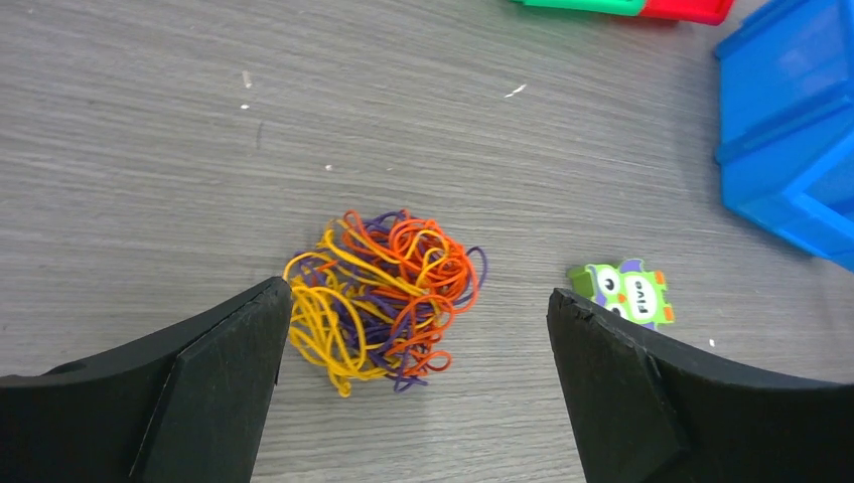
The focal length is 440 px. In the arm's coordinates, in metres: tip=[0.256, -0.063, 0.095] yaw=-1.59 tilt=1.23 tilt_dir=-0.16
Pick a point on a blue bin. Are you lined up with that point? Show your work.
Blue bin: pixel (787, 55)
Going straight down, the gripper lands at: (378, 317)
Gap right in the image ≈ 0.350 m
Gap up in the image ≈ 0.244 m
Image right, in the arm's axes = (cos(yaw), sin(yaw)) = (cos(-1.59), sin(-1.59)) = (-0.019, -1.000)
Image up, in the arm's axes = (-sin(yaw), cos(yaw)) = (1.000, -0.019)
Move = gap right × image right + gap up × image up = 0.350 × (-0.019, -1.000) + 0.244 × (1.000, -0.019) = (0.237, -0.355) m
New position = tip + move = (0.256, -0.063) + (0.237, -0.355) = (0.493, -0.418) m
Distance to move = √(0.237² + (-0.355)²) = 0.427 m
Lined up (within 0.02 m)? 0.427 ≥ 0.02, so no
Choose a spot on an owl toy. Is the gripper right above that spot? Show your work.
Owl toy: pixel (623, 287)
Going straight down, the gripper lands at: (378, 317)
Gap right in the image ≈ 0.171 m
Gap up in the image ≈ 0.034 m
Image right, in the arm's axes = (cos(yaw), sin(yaw)) = (cos(-1.59), sin(-1.59)) = (-0.019, -1.000)
Image up, in the arm's axes = (-sin(yaw), cos(yaw)) = (1.000, -0.019)
Move = gap right × image right + gap up × image up = 0.171 × (-0.019, -1.000) + 0.034 × (1.000, -0.019) = (0.031, -0.172) m
New position = tip + move = (0.256, -0.063) + (0.031, -0.172) = (0.287, -0.235) m
Distance to move = √(0.031² + (-0.172)²) = 0.175 m
Lined up (within 0.02 m)? 0.175 ≥ 0.02, so no
